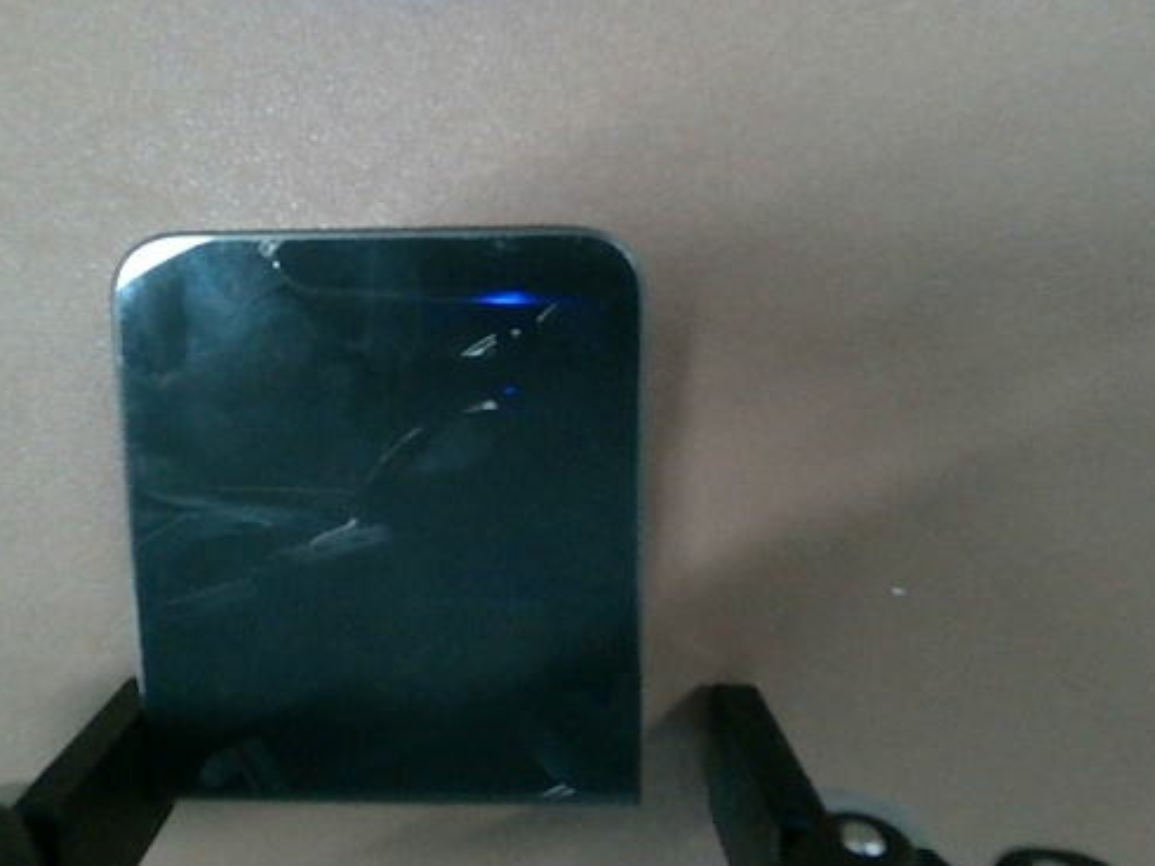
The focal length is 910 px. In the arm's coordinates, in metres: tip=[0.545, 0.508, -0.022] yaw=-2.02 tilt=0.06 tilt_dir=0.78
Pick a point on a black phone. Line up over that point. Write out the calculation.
Black phone: at (384, 514)
Going straight down, the gripper lands at: (451, 706)
Error right in the picture ≈ -0.005 m
Error up in the picture ≈ 0.043 m
Picture right, in the arm's axes = (cos(yaw), sin(yaw)) = (cos(-2.02), sin(-2.02)) = (-0.434, -0.901)
Picture up, in the arm's axes = (-sin(yaw), cos(yaw)) = (0.901, -0.434)
Move = error right × picture right + error up × picture up = -0.005 × (-0.434, -0.901) + 0.043 × (0.901, -0.434) = (0.041, -0.014) m
New position = tip + move = (0.545, 0.508) + (0.041, -0.014) = (0.586, 0.494) m
Length of the move = √(0.041² + (-0.014)²) = 0.043 m
Lined up before the move (within 0.02 m)? 0.043 ≥ 0.02, so no
